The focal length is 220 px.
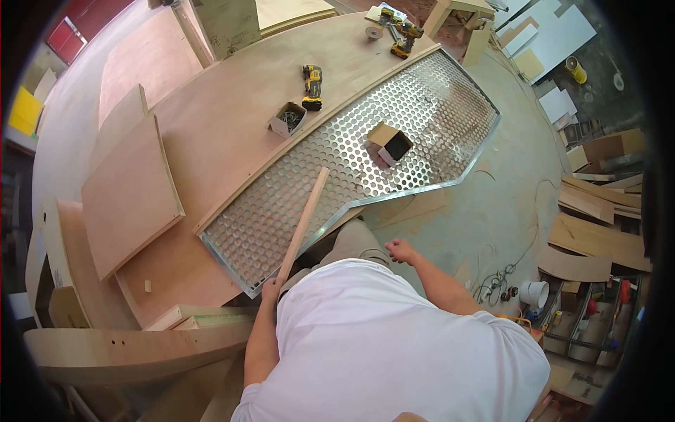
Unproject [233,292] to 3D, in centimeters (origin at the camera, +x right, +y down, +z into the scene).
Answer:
(-38.4, 34.0, 77.4)

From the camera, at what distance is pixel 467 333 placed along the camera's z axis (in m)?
0.176

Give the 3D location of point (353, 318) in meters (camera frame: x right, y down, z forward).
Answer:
(0.037, 0.159, 0.282)

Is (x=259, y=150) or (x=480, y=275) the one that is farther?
(x=480, y=275)

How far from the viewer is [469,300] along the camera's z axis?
0.352 meters

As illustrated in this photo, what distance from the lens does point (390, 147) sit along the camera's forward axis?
34.52 inches

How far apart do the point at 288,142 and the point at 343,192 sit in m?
0.299

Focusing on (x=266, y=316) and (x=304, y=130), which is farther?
(x=304, y=130)

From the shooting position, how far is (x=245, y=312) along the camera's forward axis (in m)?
0.896

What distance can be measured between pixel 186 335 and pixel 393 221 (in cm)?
137.0

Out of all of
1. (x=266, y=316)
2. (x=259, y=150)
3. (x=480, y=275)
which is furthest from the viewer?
(x=480, y=275)

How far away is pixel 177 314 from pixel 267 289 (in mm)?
332

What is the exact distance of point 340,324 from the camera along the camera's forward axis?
0.277m

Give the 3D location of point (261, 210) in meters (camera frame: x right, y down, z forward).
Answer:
(-0.263, 0.008, 0.832)

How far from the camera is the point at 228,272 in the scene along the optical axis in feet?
2.526

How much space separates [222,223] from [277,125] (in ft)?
1.476

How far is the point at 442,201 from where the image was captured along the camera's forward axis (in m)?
1.529

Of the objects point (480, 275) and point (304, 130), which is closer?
point (304, 130)

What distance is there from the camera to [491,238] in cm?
157.6

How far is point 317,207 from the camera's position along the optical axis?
845mm

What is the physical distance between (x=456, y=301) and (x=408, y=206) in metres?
1.165

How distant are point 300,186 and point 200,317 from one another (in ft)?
2.052

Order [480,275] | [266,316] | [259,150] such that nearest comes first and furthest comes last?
[266,316] < [259,150] < [480,275]
